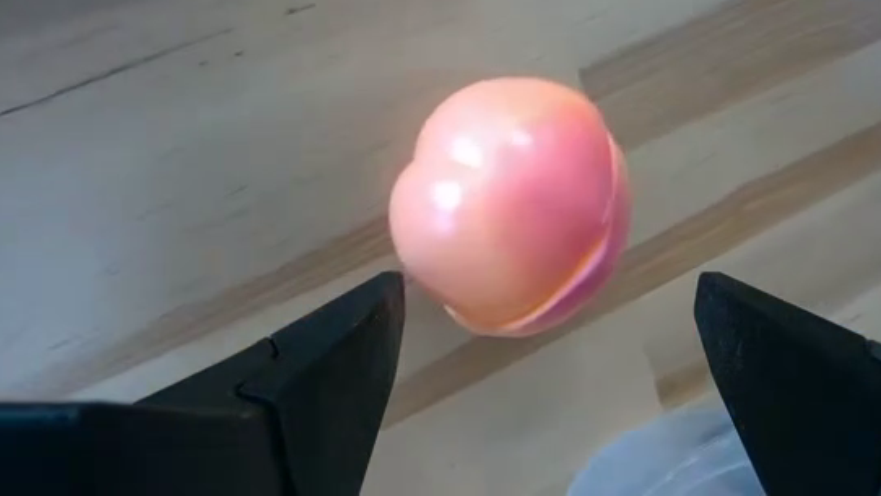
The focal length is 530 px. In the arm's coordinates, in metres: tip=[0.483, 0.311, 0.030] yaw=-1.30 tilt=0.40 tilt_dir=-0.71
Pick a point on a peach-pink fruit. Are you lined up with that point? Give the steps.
Peach-pink fruit: pixel (511, 204)
Where the gripper would land: (509, 263)
Error right in the image ≈ -0.014 m
Error up in the image ≈ 0.021 m
Image right, in the arm's axes = (cos(yaw), sin(yaw)) = (cos(-1.30), sin(-1.30)) = (0.267, -0.964)
Image up, in the arm's axes = (-sin(yaw), cos(yaw)) = (0.964, 0.267)
Move = error right * image right + error up * image up = -0.014 * (0.267, -0.964) + 0.021 * (0.964, 0.267) = (0.017, 0.019) m
New position = tip + move = (0.483, 0.311) + (0.017, 0.019) = (0.500, 0.330) m
Distance to move = sqrt(0.017^2 + 0.019^2) = 0.025 m
Lined up (within 0.02 m)? 0.025 >= 0.02, so no
